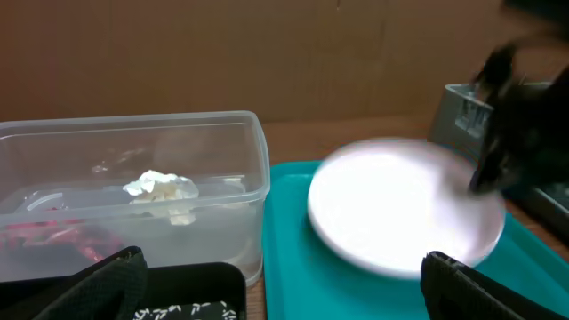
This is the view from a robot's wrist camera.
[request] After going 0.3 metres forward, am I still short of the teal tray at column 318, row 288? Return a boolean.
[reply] false
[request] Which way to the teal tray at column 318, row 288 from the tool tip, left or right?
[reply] The teal tray at column 318, row 288? right.
